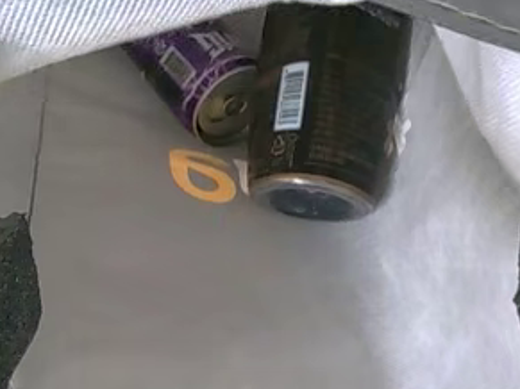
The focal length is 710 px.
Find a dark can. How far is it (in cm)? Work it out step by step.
Position in the image: (333, 63)
Endpoints: (252, 100), (398, 119)
Apparent size = √((398 - 252)² + (119 - 100)²) = 147 px
True size ≈ 7.0 cm
Distance = focal length · true size / apparent size = 710 · 7.0 / 147 = 33.8 cm
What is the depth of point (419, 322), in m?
0.316
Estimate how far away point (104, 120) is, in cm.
35.2
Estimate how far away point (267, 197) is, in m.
0.335
